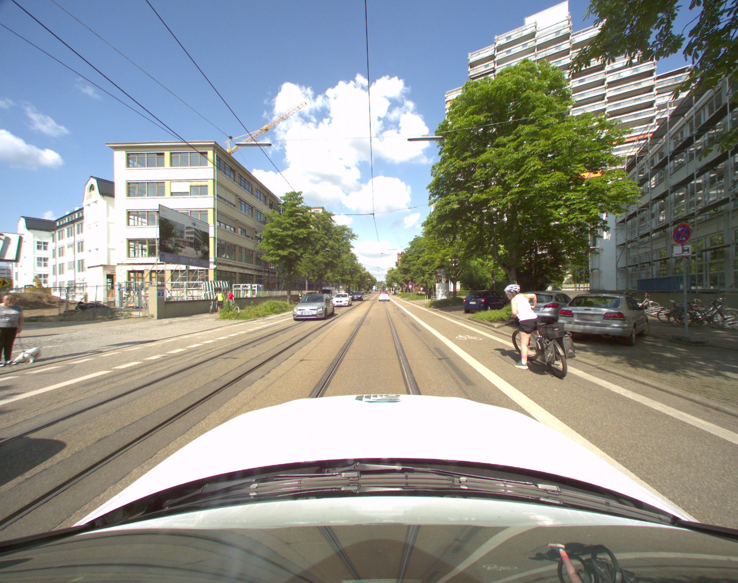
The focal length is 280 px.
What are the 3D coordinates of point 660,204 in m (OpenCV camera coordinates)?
(20.27, -5.97, 19.55)

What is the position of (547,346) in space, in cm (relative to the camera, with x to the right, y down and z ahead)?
(341, 110, 543)

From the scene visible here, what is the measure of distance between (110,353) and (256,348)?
3.92 metres

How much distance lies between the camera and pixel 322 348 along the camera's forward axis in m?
7.32

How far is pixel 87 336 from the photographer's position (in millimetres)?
10290

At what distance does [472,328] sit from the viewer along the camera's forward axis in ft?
37.3

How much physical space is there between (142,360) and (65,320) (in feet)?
51.7

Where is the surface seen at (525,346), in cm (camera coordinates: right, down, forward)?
(302, 111, 551)

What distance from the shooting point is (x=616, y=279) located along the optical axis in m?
25.0

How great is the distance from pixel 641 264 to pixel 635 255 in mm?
4450

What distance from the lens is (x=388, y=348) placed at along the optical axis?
7.33 metres

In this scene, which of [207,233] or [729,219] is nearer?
[729,219]

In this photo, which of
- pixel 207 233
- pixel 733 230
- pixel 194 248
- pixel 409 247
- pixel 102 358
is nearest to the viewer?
pixel 102 358

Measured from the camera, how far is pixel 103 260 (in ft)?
144

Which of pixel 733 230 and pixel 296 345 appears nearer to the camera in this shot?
pixel 296 345

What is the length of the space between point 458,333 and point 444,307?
1574 cm

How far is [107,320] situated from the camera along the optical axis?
15.7 meters

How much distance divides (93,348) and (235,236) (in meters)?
37.1

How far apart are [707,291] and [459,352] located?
17.4 meters

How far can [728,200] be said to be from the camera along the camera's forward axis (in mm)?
11589

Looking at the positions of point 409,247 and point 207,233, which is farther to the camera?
point 409,247

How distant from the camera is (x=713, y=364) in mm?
5590

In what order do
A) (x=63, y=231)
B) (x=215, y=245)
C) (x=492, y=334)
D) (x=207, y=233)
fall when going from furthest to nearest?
1. (x=63, y=231)
2. (x=215, y=245)
3. (x=207, y=233)
4. (x=492, y=334)
